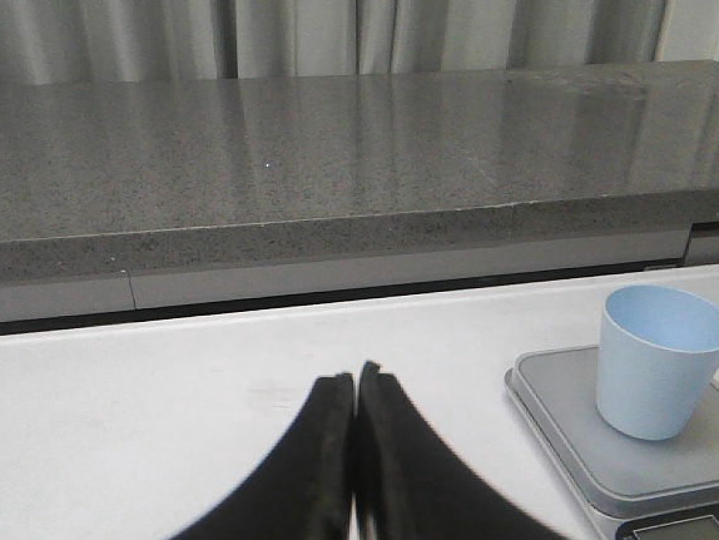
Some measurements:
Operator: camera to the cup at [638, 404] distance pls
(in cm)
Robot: It's 39.1 centimetres away.
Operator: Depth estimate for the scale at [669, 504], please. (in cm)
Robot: Somewhere near 37.3 centimetres.
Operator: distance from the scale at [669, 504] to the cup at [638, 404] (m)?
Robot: Approximately 0.060 metres.
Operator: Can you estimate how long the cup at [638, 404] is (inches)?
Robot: Somewhere around 3.9 inches.
